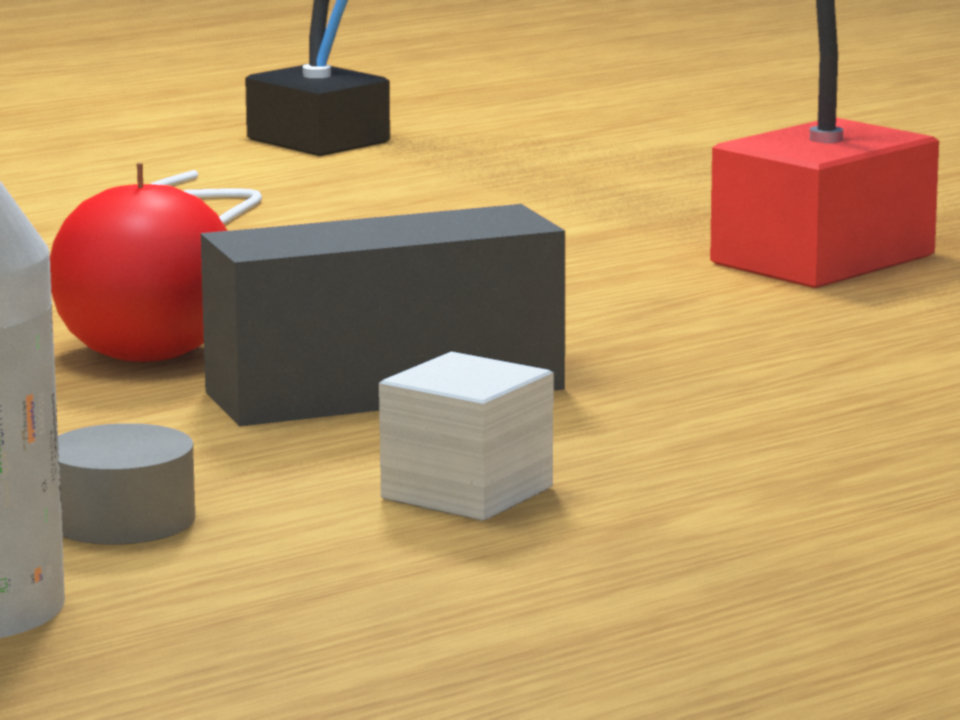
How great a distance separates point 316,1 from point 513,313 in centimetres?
48.8

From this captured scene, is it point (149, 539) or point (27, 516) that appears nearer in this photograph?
point (27, 516)

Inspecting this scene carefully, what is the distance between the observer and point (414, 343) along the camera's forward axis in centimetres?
121.6

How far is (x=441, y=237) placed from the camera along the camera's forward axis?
121.6 centimetres

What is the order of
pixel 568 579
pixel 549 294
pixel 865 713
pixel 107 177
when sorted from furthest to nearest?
pixel 107 177, pixel 549 294, pixel 568 579, pixel 865 713

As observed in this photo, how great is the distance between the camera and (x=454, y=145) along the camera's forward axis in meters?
1.68

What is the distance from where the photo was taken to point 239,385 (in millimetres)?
1195

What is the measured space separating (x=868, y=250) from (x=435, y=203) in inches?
9.61

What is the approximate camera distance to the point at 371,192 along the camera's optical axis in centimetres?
157.1

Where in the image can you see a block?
(375, 305)

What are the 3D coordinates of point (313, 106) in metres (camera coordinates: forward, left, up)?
(1.643, 0.088, 0.134)

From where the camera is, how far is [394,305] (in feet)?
3.97

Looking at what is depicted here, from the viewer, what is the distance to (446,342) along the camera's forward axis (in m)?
1.22

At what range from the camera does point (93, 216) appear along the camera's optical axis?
1257mm

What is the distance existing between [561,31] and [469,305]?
0.80 metres

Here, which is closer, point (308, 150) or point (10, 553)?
point (10, 553)

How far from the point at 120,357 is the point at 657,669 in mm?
383

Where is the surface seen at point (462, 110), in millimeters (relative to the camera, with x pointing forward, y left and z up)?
(1762, 10, 141)
